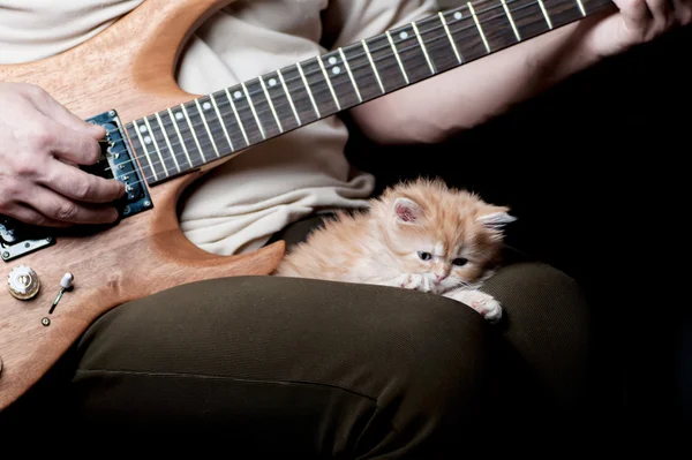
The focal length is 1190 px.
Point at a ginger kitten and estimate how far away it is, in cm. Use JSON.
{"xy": [411, 243], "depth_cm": 98.9}
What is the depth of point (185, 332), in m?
0.84
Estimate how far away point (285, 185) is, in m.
1.01
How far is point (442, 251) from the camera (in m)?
0.98
